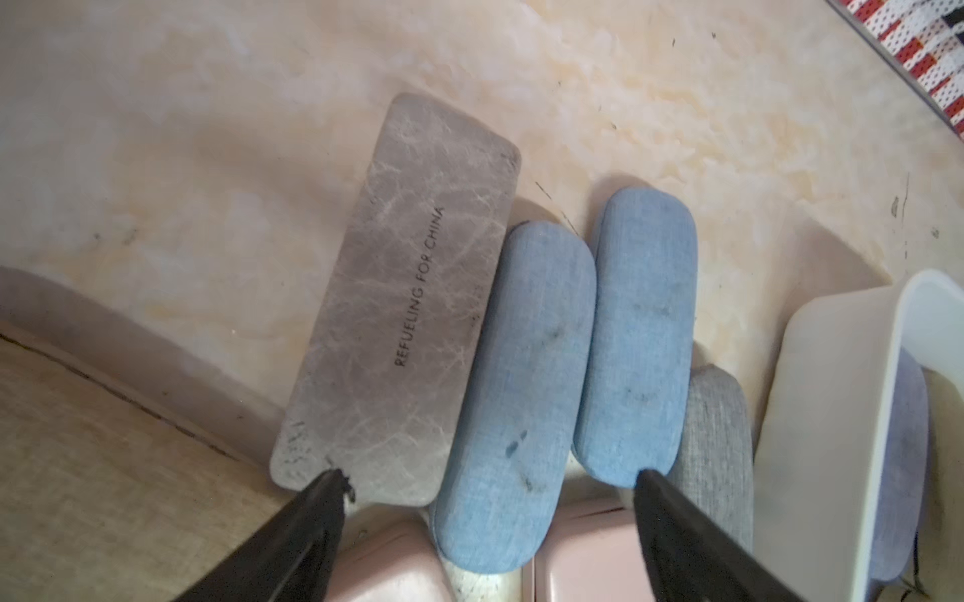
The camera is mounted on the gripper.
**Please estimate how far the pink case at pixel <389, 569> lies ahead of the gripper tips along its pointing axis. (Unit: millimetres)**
12 millimetres

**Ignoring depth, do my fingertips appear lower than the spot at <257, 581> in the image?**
no

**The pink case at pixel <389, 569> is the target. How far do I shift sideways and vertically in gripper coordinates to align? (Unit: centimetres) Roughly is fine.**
4 centimetres to the left, then 6 centimetres down

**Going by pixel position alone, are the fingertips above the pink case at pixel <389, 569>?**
yes

